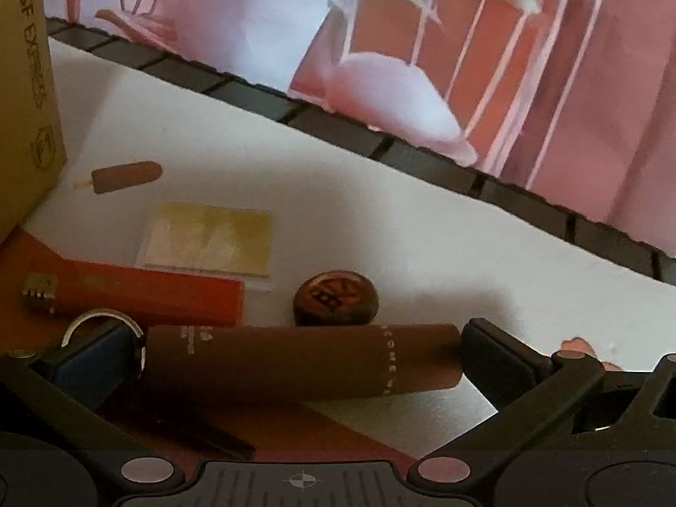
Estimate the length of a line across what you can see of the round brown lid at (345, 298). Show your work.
Actual size: about 3.0 cm
Endpoints: (293, 298), (378, 298)
Size in pixels = 378 - 293 = 85 px
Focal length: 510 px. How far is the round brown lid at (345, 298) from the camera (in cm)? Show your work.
Depth = focal length * actual size / size in pixels = 510 * 3.0 / 85 = 18.0 cm
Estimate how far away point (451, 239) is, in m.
0.23
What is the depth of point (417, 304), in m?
0.20
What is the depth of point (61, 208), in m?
0.21
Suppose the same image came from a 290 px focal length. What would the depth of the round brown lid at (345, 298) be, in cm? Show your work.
Depth = focal length * actual size / size in pixels = 290 * 3.0 / 85 = 10.2 cm
